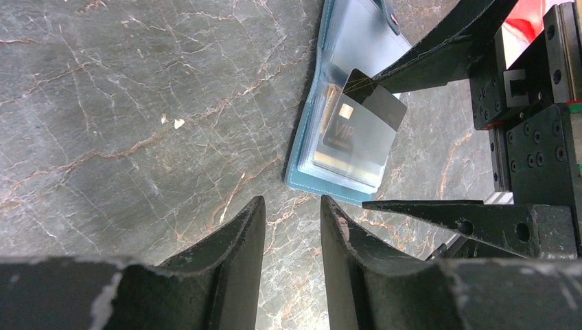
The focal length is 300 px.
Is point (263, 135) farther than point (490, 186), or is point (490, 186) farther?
point (490, 186)

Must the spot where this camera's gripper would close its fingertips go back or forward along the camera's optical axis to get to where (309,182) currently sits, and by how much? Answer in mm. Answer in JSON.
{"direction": "forward", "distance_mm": 62}

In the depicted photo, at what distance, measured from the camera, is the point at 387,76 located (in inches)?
7.81

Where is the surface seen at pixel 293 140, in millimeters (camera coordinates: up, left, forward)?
(18, 2, 208)

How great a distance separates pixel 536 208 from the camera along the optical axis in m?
0.113

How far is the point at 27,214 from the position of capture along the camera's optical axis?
0.121 meters

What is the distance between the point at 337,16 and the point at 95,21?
0.152m

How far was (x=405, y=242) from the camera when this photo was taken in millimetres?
316

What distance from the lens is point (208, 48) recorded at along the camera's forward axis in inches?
6.49

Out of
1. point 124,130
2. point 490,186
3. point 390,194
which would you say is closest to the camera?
point 124,130

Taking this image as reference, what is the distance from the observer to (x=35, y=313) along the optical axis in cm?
3.0

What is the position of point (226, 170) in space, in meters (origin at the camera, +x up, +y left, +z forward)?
(-0.003, 0.041, 0.176)

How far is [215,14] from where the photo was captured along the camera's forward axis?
0.166m

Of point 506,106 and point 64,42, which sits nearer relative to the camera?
point 64,42

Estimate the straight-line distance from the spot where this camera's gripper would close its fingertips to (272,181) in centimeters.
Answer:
5.2

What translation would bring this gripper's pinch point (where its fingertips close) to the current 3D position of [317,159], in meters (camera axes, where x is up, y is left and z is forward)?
(0.023, -0.017, 0.050)

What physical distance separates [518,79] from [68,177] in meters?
0.228

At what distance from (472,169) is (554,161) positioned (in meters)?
0.344

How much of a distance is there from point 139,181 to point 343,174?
134mm

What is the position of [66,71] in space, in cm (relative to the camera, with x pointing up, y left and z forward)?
(4.1, 9.8, 12.6)

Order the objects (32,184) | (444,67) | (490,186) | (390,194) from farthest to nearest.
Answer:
1. (490,186)
2. (390,194)
3. (444,67)
4. (32,184)

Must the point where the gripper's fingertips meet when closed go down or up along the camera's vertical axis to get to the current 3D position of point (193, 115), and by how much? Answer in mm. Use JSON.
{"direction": "up", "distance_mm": 46}

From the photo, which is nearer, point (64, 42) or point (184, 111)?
point (64, 42)

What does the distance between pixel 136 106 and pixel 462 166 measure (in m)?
0.403

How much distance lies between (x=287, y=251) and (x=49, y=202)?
0.454ft

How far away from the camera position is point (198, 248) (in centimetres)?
8.6

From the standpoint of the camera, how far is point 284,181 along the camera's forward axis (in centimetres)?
20.5
